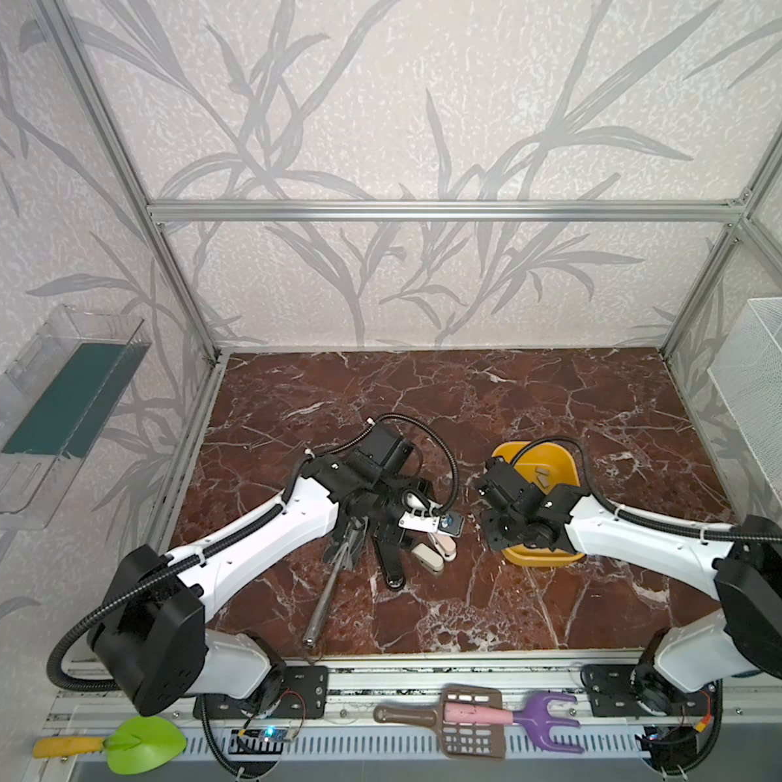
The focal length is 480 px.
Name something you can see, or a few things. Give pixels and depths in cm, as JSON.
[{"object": "green yellow scoop", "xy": [139, 745], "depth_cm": 69.3}, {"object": "pink handle tool", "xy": [451, 711], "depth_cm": 70.7}, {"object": "small circuit board", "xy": [243, 741], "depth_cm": 74.0}, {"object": "purple plastic fork tool", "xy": [539, 720], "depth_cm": 71.4}]
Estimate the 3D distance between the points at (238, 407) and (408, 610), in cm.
60.4
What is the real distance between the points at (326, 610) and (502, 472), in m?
0.400
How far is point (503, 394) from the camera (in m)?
1.153
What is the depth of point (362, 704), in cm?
74.7
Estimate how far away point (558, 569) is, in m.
0.887
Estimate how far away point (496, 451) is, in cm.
96.7
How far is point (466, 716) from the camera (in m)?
0.707
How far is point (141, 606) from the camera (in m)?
0.462
